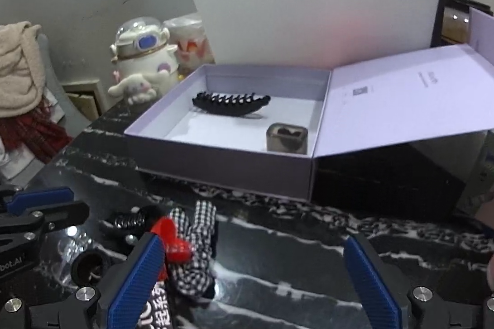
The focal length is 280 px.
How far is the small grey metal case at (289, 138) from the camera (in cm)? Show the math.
Physical size: about 4.4 cm
Edges: (266, 136), (307, 140)
Size in the image = sqrt((307 - 266)^2 + (140 - 136)^2) = 41 px
Depth = focal length * physical size / size in the image = 280 * 4.4 / 41 = 30.0 cm
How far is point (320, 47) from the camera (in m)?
0.379
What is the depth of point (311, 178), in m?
0.258
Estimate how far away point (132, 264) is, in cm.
8.8
